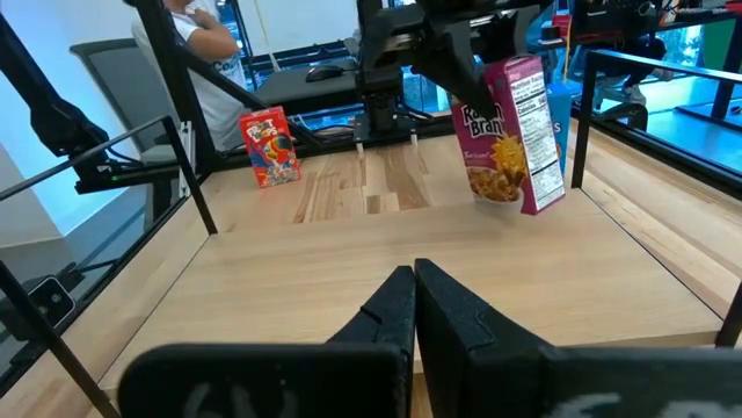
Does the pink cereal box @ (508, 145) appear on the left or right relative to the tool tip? That's right.
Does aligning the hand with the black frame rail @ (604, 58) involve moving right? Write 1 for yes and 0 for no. 1
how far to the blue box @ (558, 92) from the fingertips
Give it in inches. Around 16.1 inches, I'd say.
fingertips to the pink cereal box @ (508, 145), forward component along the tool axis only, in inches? Roughly 8.3 inches.
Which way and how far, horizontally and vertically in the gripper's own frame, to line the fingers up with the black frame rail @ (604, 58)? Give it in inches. The gripper should go 7.2 inches to the right and 2.6 inches up.
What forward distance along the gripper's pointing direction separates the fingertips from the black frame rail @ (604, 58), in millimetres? Around 250 millimetres to go.
